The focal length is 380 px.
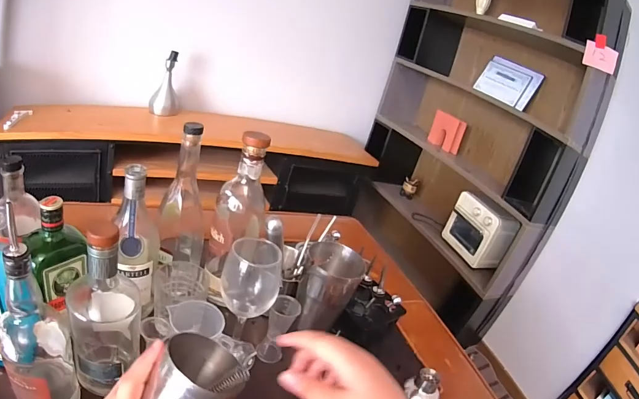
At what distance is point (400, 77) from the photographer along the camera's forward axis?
2121 mm

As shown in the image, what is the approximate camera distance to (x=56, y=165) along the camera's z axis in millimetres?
1260

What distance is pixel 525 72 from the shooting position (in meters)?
1.612

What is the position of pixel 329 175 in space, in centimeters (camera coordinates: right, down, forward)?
(5.4, -12.3, 191.2)

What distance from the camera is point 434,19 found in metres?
1.885

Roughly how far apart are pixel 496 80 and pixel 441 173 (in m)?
0.671

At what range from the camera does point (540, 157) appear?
166.2cm

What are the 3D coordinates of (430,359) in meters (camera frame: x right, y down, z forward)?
(0.224, 0.294, 0.659)

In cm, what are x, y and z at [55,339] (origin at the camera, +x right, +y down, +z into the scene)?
(-29.5, 15.5, 32.8)

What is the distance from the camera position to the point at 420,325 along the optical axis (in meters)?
0.747

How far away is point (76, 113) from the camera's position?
1.327 meters

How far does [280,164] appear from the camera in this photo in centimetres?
174.4

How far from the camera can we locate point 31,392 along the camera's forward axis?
27.5 centimetres
